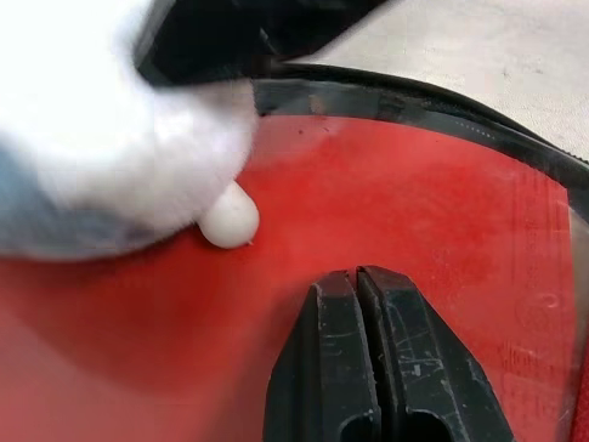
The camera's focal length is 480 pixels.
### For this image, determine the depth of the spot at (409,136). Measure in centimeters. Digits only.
12.7

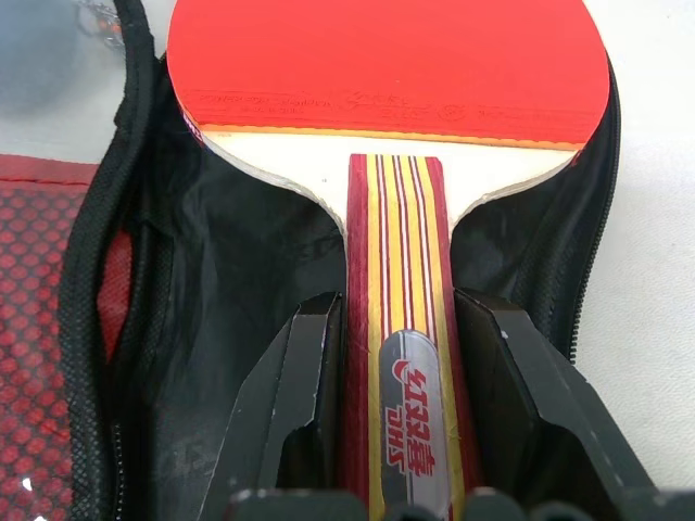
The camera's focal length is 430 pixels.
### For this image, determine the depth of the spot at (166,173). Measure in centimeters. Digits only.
15.1

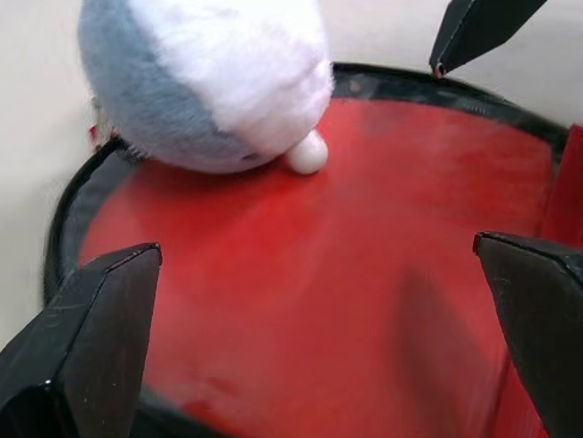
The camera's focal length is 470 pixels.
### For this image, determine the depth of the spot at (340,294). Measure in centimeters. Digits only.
12.9

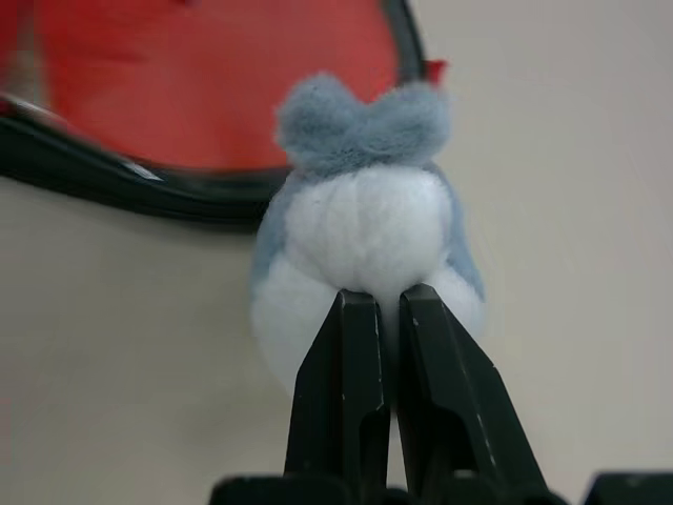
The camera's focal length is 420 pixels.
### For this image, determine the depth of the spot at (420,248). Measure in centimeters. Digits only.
8.6

